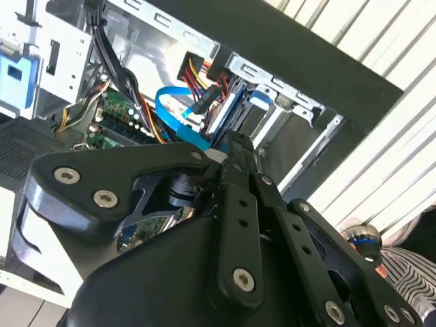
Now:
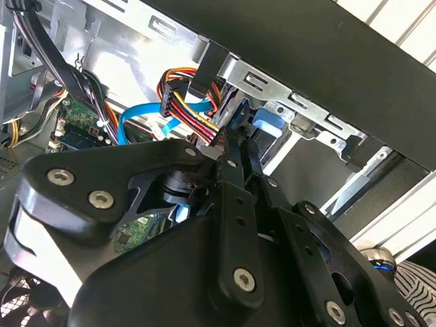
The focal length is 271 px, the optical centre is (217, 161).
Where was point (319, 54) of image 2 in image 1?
[288, 52]
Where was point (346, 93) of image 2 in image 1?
[307, 77]
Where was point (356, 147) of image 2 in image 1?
[319, 116]
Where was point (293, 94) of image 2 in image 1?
[274, 78]
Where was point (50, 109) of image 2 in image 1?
[91, 100]
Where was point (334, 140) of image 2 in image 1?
[305, 112]
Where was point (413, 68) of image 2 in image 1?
[348, 61]
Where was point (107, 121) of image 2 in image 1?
[140, 107]
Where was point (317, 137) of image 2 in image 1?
[293, 110]
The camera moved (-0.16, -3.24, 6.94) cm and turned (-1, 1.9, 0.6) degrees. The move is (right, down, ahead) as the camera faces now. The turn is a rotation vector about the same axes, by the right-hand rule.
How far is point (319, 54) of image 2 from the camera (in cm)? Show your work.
Match in image 1: (288, 52)
Lens distortion: small
Without the rotation = (288, 52) rotated by (1, -1.9, -0.6) degrees = (278, 47)
Shift in x = 278 - 319 = -41 px
Pixels from centre = 278 - 217 = 61 px
Depth = (focal length · move right - pixels from centre · move ahead) / shift = (271 · (-0.16) - 61 · 6.94) / (-41) = (-43.36 - 423.34) / (-41) = -466.7 / (-41) = 11.4 cm
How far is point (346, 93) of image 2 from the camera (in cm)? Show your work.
Match in image 1: (307, 77)
Lens distortion: small
Without the rotation = (307, 77) rotated by (1, -1.9, -0.6) degrees = (297, 72)
Shift in x = 297 - 346 = -49 px
Pixels from centre = 297 - 217 = 80 px
Depth = (focal length · move right - pixels from centre · move ahead) / shift = (271 · (-0.16) - 80 · 6.94) / (-49) = (-43.36 - 555.2) / (-49) = -598.56 / (-49) = 12.2 cm
